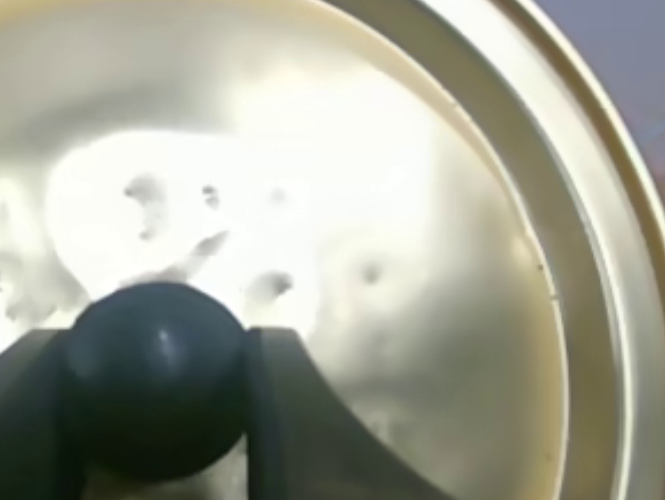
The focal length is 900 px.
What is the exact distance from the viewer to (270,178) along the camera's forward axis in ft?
0.51

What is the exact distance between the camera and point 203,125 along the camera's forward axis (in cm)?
15.6

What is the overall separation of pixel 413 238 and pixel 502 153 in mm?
22

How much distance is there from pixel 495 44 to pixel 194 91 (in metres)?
0.05

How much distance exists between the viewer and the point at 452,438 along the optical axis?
0.519ft

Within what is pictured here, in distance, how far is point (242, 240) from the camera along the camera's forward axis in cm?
15.5

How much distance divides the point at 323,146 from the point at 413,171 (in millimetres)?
17

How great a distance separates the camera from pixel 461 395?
0.16 meters

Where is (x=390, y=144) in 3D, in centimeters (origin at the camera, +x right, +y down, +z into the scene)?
(1.0, -1.9, 16.1)

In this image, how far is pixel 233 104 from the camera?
0.514 ft

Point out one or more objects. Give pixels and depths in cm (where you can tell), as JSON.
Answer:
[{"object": "dark round knob", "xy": [155, 381]}, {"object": "gold lid", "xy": [268, 120], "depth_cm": 15.8}]

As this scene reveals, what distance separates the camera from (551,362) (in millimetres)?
163

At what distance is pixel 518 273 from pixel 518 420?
2.5 cm

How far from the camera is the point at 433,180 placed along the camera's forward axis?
0.532ft

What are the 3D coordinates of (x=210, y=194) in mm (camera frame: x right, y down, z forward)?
(-21, -10, 155)
